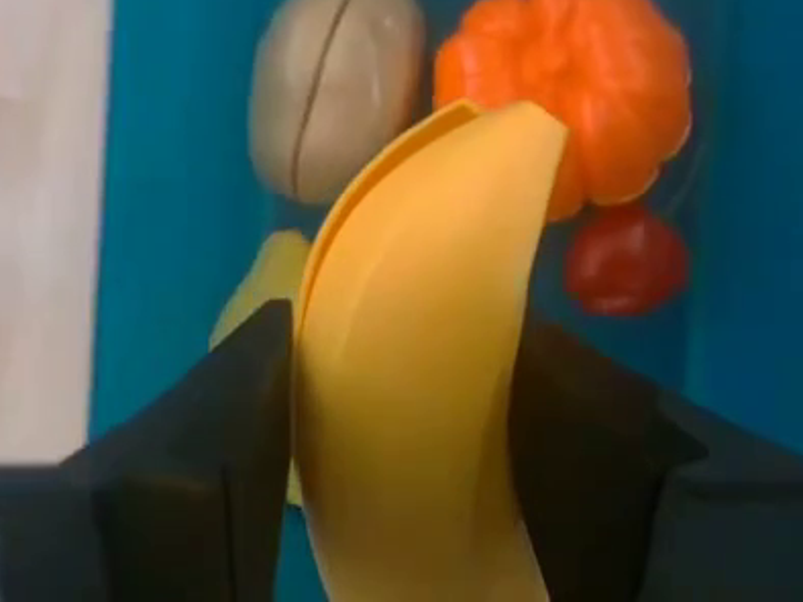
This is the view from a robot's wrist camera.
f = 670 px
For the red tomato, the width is 2.5 cm.
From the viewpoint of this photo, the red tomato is 14.4 cm away.
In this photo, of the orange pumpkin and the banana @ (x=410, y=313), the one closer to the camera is the banana.
